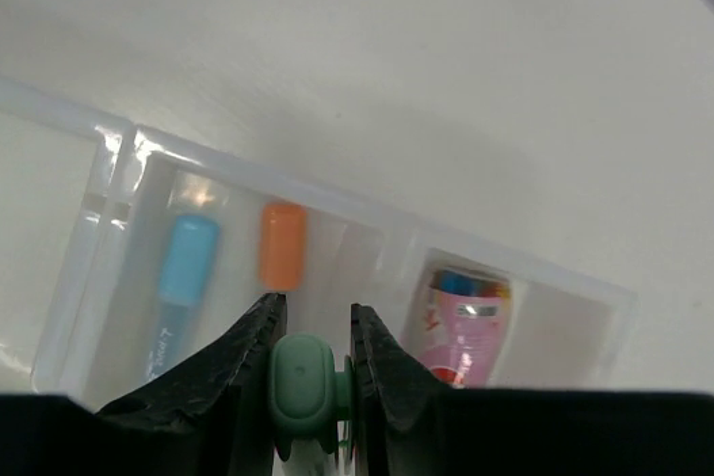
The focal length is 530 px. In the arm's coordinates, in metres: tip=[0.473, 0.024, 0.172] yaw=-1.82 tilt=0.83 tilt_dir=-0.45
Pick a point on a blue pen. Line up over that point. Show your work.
Blue pen: at (186, 269)
Where the gripper would land: (275, 267)
Gap right in the picture ≈ -0.045 m
Gap up in the picture ≈ 0.000 m
Picture right, in the arm's axes = (cos(yaw), sin(yaw)) = (cos(-1.82), sin(-1.82)) = (-0.247, -0.969)
Picture up, in the arm's axes = (-sin(yaw), cos(yaw)) = (0.969, -0.247)
Move = gap right · picture right + gap up · picture up = -0.045 · (-0.247, -0.969) + 0.000 · (0.969, -0.247) = (0.011, 0.044) m
Target = tip + move = (0.473, 0.024) + (0.011, 0.044) = (0.484, 0.068) m
Distance to move = √(0.011² + 0.044²) = 0.045 m
Lined up before the move (within 0.02 m)? 0.045 ≥ 0.02, so no
